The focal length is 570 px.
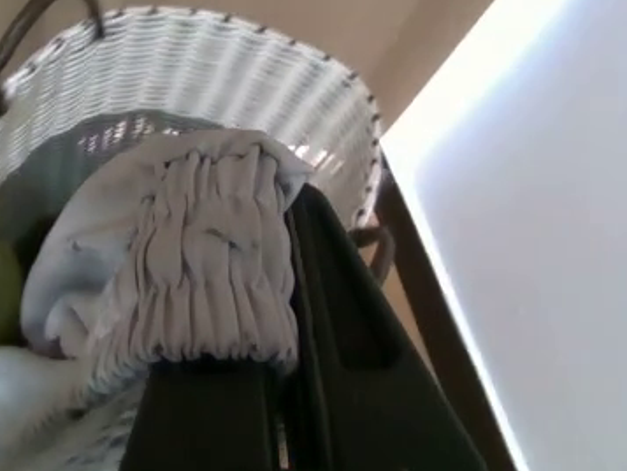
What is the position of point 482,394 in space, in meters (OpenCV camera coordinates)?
(0.256, 0.247, 0.947)

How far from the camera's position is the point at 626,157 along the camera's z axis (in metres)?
0.770

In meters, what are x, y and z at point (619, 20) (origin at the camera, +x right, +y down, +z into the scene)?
(0.372, -0.267, 0.762)

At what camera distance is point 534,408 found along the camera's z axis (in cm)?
88.9

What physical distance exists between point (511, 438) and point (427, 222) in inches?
14.39

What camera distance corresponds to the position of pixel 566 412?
847 mm

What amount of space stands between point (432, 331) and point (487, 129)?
34.9cm

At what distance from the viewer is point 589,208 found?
812 mm

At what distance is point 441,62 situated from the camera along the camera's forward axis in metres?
1.011

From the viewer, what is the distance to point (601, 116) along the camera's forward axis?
31.14 inches

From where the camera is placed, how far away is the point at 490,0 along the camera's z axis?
91.4cm

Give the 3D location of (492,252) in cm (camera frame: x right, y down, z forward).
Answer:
(27.1, 2.5, 94.0)

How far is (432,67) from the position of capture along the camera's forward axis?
1.033 meters

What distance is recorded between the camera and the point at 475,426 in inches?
37.51

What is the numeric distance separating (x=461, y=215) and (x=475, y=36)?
0.928ft

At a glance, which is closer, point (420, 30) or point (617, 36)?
point (617, 36)

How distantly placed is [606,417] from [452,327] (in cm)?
25.6

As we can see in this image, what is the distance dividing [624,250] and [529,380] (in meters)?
0.236

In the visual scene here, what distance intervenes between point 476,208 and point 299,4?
1.426ft

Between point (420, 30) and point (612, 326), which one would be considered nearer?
point (612, 326)
